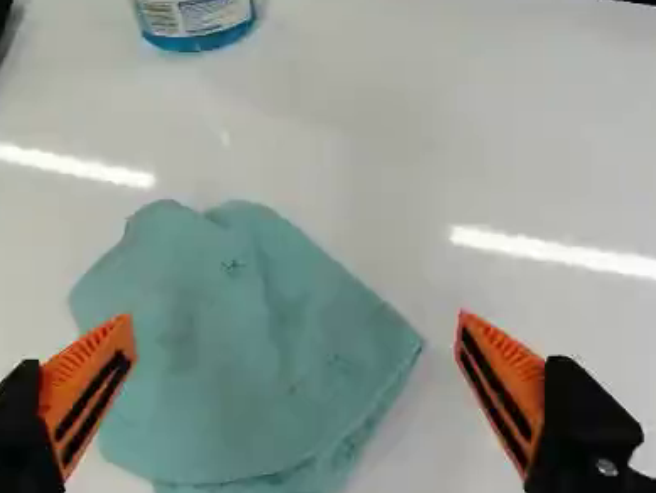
The width of the green cloth towel at (272, 362) is 22.1 cm.
From the viewpoint of this photo, the green cloth towel at (272, 362) is 25.9 cm away.
